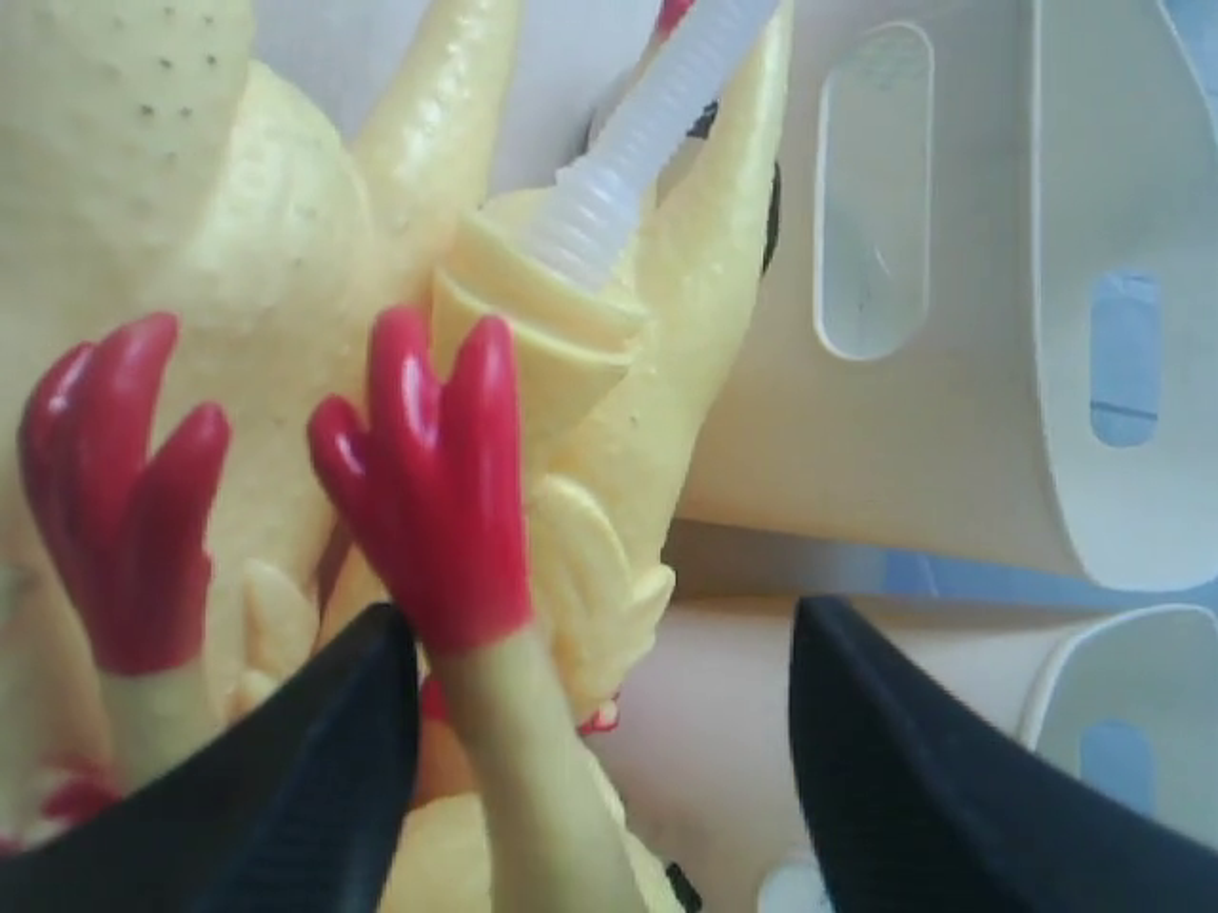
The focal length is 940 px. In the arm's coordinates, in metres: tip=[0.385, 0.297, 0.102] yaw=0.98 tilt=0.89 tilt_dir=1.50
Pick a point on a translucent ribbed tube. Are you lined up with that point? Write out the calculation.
Translucent ribbed tube: pixel (585, 219)
Where the gripper would land, going straight down: (306, 600)
Error right in the image ~ 0.022 m
Error up in the image ~ 0.066 m
Image right, in the arm's axes = (cos(yaw), sin(yaw)) = (cos(0.98), sin(0.98)) = (0.557, 0.830)
Image up, in the arm's axes = (-sin(yaw), cos(yaw)) = (-0.830, 0.557)
Move = error right * image right + error up * image up = 0.022 * (0.557, 0.830) + 0.066 * (-0.830, 0.557) = (-0.043, 0.055) m
Target = tip + move = (0.385, 0.297) + (-0.043, 0.055) = (0.342, 0.352) m
Length of the move = sqrt((-0.043)**2 + 0.055**2) = 0.070 m
Lined up (within 0.02 m)? 0.070 >= 0.02, so no
